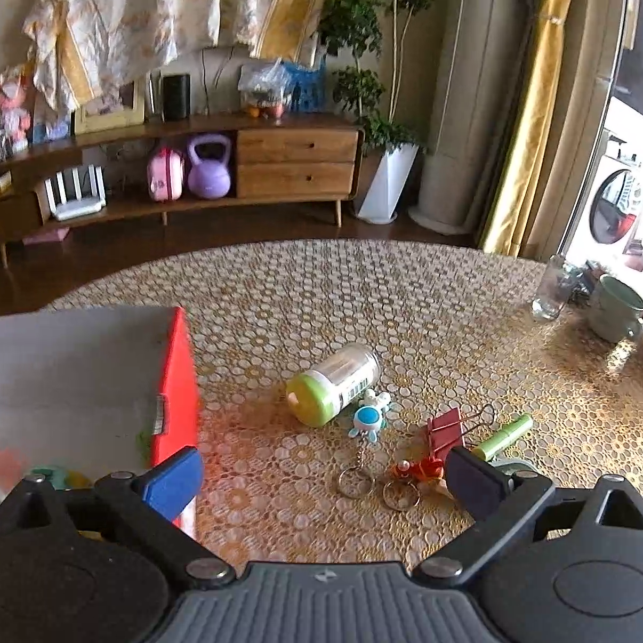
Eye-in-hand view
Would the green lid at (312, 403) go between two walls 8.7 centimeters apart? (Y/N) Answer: Y
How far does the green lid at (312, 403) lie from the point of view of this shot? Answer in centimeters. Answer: Approximately 31.6 centimeters
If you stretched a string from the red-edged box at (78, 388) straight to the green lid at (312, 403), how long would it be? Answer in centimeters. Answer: Approximately 21.0 centimeters
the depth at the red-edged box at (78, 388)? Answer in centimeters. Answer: Approximately 30.6 centimeters
